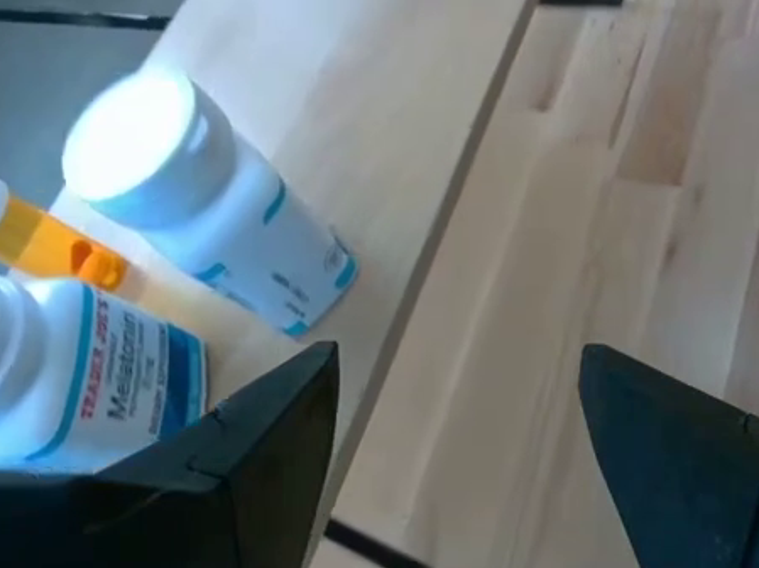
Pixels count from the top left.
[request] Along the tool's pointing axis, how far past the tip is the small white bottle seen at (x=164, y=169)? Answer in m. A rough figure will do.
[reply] 0.03
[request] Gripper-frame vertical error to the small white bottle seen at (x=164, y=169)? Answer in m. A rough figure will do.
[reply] 0.04 up
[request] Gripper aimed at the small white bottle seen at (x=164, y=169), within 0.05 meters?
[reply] no
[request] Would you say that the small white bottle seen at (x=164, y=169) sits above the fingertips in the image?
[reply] yes
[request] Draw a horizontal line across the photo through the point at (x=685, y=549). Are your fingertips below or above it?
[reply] above
